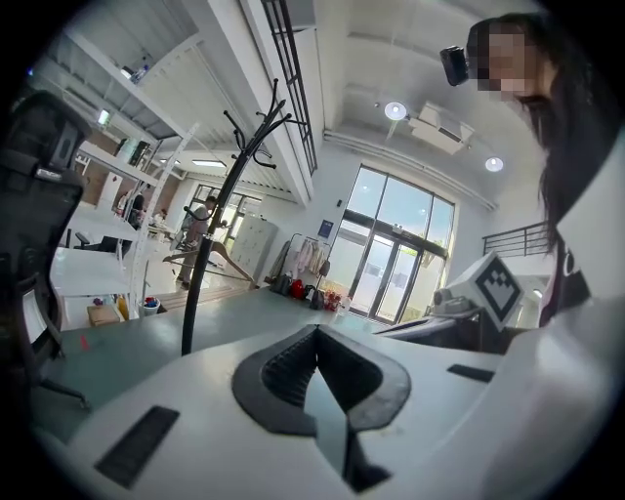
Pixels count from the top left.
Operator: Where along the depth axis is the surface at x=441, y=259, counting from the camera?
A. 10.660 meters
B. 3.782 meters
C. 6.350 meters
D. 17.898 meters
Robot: B
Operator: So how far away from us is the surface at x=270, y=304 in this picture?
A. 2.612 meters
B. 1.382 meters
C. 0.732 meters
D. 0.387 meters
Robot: A
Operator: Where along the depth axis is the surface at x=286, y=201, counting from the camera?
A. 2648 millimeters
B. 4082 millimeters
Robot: B
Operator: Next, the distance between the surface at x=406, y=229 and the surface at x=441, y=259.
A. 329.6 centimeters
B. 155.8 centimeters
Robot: B
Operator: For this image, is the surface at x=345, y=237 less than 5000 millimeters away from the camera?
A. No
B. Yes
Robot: B
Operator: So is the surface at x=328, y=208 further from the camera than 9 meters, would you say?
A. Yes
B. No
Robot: B
